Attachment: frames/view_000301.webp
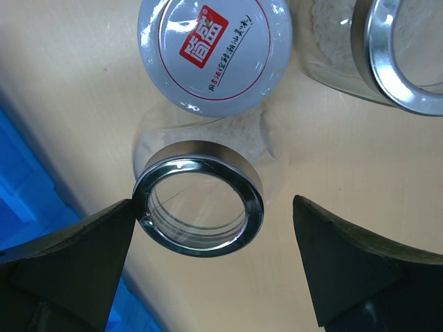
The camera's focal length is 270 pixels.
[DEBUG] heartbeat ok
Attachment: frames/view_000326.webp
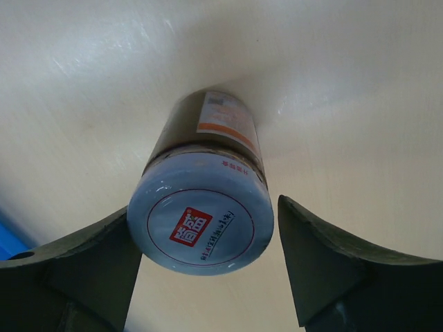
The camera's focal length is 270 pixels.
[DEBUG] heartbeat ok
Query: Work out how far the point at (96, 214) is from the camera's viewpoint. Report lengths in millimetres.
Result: 235 millimetres
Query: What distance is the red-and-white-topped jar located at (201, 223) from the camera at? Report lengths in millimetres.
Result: 103 millimetres
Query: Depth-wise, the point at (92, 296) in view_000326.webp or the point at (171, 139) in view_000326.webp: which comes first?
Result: the point at (92, 296) in view_000326.webp
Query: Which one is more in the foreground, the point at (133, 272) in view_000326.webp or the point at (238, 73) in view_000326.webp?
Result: the point at (133, 272) in view_000326.webp
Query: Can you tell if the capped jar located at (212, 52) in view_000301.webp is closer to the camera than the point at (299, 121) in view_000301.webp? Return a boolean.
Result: true
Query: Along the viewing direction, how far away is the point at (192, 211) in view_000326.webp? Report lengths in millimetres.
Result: 100 millimetres
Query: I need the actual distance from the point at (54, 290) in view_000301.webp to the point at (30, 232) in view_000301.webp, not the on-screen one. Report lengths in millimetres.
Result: 179 millimetres
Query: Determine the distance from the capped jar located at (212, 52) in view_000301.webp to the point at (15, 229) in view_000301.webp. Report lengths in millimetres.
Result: 219 millimetres
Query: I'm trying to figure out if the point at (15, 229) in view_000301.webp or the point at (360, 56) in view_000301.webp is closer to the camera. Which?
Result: the point at (360, 56) in view_000301.webp
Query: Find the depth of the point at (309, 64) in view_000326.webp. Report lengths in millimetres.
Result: 168 millimetres
